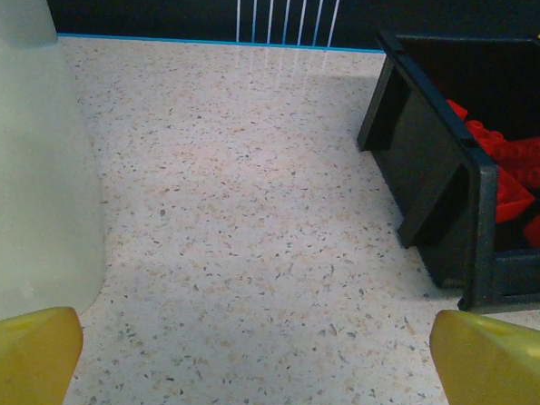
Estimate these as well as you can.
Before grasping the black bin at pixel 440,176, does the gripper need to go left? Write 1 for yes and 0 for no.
0

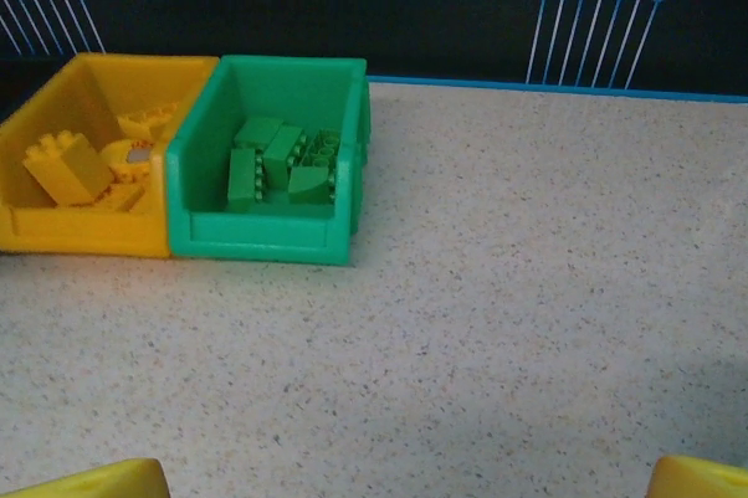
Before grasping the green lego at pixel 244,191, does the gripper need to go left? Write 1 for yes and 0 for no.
1

